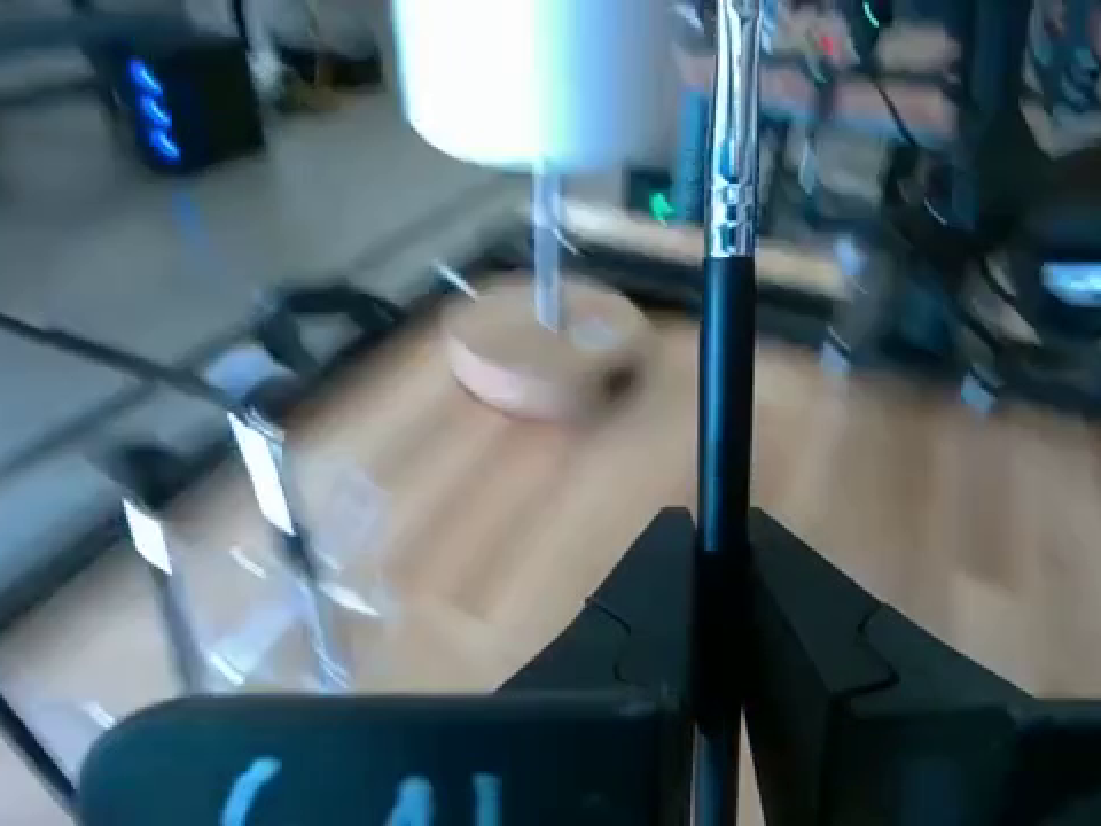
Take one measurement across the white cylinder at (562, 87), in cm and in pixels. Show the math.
Real size ~ 15.0 cm
Opposite edges: (400, 87), (664, 87)
Size in the image = 664 - 400 = 264 px
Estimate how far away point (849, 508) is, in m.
0.449
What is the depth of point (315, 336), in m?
0.536
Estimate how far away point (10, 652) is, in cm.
32.7
